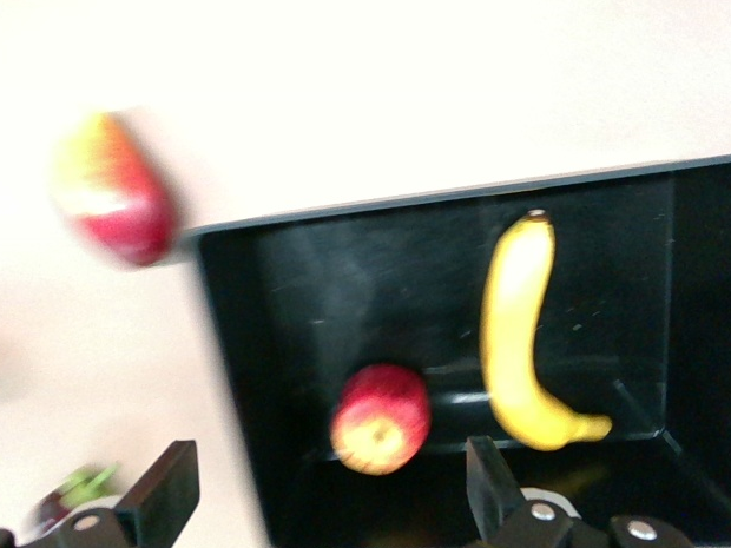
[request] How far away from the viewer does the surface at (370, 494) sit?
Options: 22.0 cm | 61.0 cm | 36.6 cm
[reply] 36.6 cm
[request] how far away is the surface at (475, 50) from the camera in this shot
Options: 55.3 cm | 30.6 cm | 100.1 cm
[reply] 30.6 cm
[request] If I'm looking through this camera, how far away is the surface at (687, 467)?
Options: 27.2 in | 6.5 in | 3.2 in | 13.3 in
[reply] 13.3 in
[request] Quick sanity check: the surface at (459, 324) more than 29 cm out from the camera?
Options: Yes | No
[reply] Yes
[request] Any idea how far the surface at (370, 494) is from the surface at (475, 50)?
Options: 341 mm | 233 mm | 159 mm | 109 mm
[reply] 341 mm
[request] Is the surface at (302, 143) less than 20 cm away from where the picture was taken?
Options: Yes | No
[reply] No
